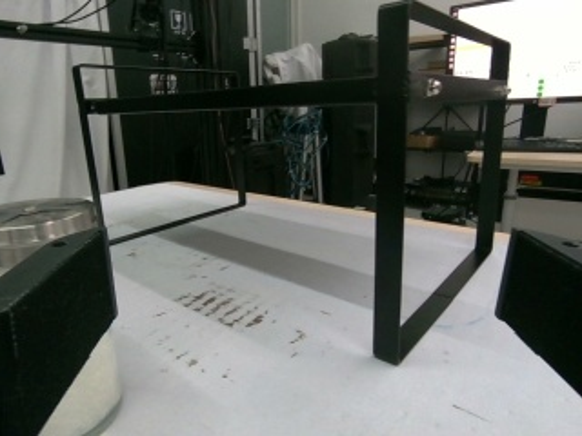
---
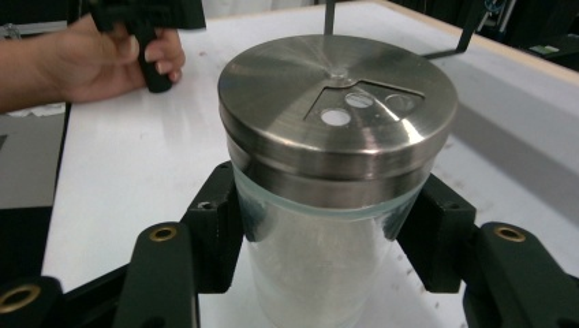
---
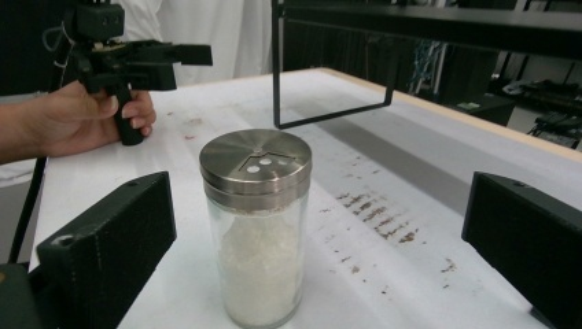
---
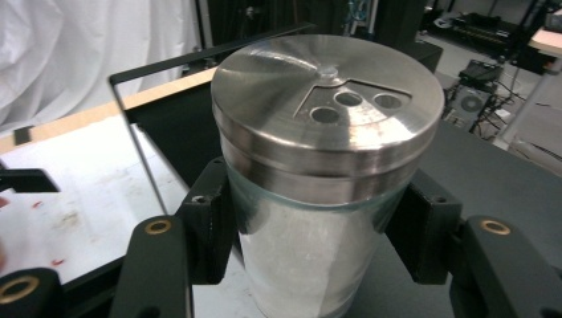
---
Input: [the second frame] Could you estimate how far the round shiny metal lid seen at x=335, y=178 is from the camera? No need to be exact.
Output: 4 centimetres
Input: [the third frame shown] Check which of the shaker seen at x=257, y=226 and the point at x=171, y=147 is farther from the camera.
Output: the point at x=171, y=147
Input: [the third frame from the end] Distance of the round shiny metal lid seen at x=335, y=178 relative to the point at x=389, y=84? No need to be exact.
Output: 2 centimetres
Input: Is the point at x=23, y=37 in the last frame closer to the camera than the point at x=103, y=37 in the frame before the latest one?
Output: no
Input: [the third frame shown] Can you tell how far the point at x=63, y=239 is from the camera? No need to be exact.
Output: 6 centimetres
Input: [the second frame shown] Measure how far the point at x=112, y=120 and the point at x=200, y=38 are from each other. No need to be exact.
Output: 21 centimetres
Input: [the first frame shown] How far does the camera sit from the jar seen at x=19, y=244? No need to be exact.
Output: 13 centimetres
